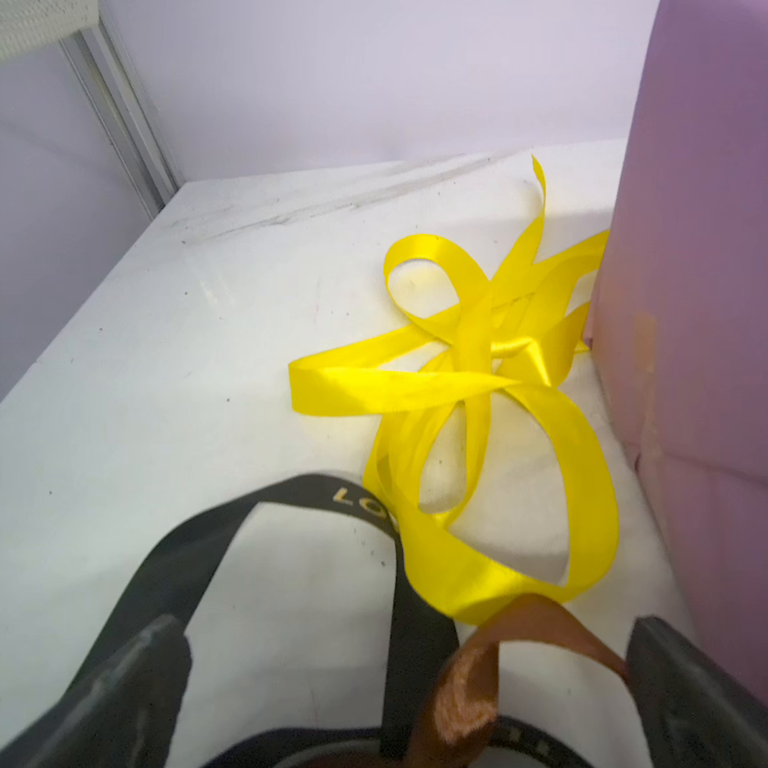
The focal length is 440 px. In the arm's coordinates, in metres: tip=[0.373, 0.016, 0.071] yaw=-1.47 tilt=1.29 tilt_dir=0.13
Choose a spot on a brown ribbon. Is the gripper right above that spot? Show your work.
Brown ribbon: pixel (453, 730)
Where the gripper would land: (435, 705)
Error right in the image: about 0.005 m
Error up in the image: about -0.008 m
Image right, in the arm's axes = (cos(yaw), sin(yaw)) = (cos(-1.47), sin(-1.47)) = (0.101, -0.995)
Image up, in the arm's axes = (-sin(yaw), cos(yaw)) = (0.995, 0.101)
Move = error right * image right + error up * image up = 0.005 * (0.101, -0.995) + (-0.008) * (0.995, 0.101) = (-0.007, -0.006) m
Goal = tip + move = (0.373, 0.016) + (-0.007, -0.006) = (0.366, 0.010) m
Length of the move = sqrt((-0.007)^2 + (-0.006)^2) = 0.009 m
Lined up (within 0.02 m)? 0.009 < 0.02, so yes
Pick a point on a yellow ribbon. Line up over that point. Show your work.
Yellow ribbon: pixel (510, 320)
Where the gripper would land: (435, 705)
Error right in the image: about 0.046 m
Error up in the image: about 0.159 m
Image right, in the arm's axes = (cos(yaw), sin(yaw)) = (cos(-1.47), sin(-1.47)) = (0.101, -0.995)
Image up, in the arm's axes = (-sin(yaw), cos(yaw)) = (0.995, 0.101)
Move = error right * image right + error up * image up = 0.046 * (0.101, -0.995) + 0.159 * (0.995, 0.101) = (0.163, -0.030) m
Goal = tip + move = (0.373, 0.016) + (0.163, -0.030) = (0.536, -0.014) m
Length of the move = sqrt(0.163^2 + (-0.030)^2) = 0.166 m
Lined up before the move (within 0.02 m)? 0.166 >= 0.02, so no
